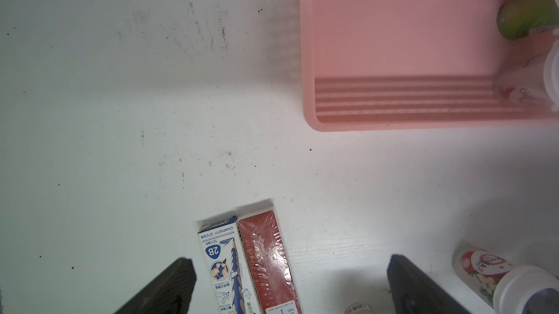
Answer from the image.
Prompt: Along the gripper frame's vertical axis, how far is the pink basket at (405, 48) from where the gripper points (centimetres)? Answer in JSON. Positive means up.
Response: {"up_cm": 7.6}

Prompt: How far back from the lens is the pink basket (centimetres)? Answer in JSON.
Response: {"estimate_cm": 26.8}

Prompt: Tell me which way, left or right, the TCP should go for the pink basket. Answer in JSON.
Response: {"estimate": "right"}

